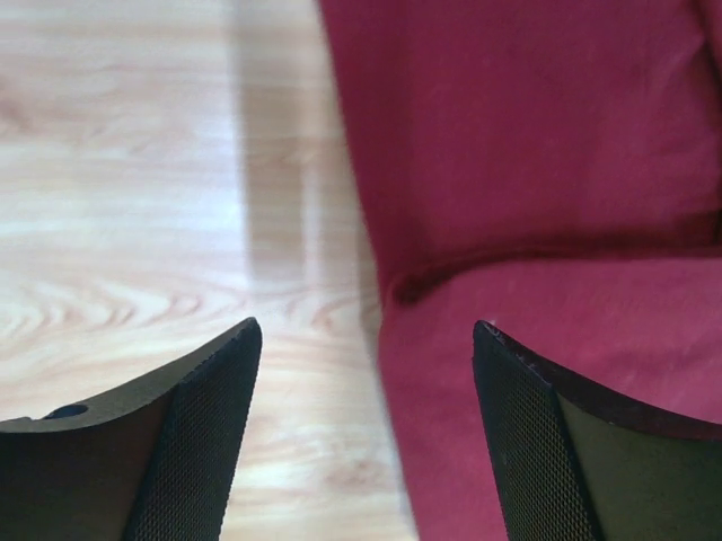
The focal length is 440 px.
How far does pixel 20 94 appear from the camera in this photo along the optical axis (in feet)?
0.484

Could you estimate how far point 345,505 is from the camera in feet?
0.811

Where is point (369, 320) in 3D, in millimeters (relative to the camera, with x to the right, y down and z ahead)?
(0, 21, 194)

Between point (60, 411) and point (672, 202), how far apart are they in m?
0.207

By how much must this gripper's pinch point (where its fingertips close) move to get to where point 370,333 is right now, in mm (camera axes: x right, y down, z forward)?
(2, 6, 48)

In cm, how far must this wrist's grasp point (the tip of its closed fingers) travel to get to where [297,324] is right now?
5.3

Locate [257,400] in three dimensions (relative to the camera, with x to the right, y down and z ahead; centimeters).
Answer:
(-5.3, 6.1, 21.0)

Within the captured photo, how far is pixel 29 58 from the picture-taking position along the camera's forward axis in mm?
143

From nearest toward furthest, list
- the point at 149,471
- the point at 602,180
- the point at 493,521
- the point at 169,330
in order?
the point at 149,471 < the point at 602,180 < the point at 169,330 < the point at 493,521

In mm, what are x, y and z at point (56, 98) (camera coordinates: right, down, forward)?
(-107, -60, 149)

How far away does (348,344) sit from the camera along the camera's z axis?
0.199 m

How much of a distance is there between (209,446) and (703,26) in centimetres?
19.8

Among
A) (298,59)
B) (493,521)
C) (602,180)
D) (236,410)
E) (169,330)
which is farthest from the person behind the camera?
(493,521)

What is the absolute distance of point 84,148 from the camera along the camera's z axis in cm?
15.6

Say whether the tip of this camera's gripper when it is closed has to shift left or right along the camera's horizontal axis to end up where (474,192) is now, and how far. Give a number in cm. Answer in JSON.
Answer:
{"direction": "right", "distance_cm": 4.2}

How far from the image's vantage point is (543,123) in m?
0.159

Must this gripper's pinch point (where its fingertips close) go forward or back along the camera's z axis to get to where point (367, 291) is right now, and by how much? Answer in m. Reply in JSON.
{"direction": "forward", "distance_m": 0.039}

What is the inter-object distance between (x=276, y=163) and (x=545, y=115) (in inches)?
3.91

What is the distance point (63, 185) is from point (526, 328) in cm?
19.4

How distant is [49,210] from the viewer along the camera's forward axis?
6.50 inches

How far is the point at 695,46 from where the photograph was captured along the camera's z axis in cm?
14.8

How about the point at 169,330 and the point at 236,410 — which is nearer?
the point at 236,410

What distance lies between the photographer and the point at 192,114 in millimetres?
153

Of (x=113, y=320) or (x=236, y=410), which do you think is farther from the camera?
(x=113, y=320)

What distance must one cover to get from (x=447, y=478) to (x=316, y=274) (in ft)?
0.454

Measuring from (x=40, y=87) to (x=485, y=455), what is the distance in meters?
0.250
